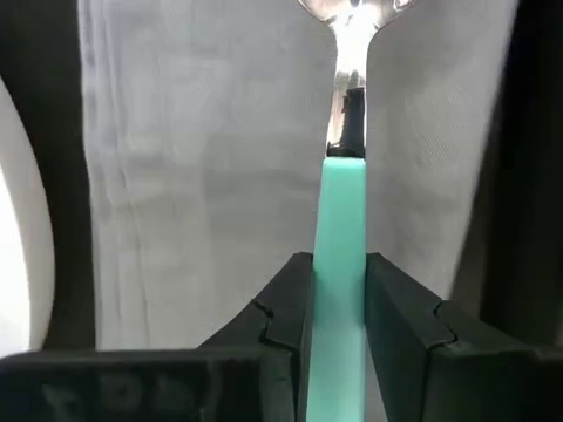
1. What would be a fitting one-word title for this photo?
Grasp
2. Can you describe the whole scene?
A shiny metal utensil with a teal handle is held between two dark gripper jaws. Beneath it is a grey cloth on a dark surface. Part of a rounded white object shows at the left edge.
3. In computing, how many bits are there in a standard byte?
Eight bits
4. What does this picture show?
A dark gripper is holding a metal utensil by its teal handle above a grey cloth.
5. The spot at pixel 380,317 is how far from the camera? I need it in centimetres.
8.1
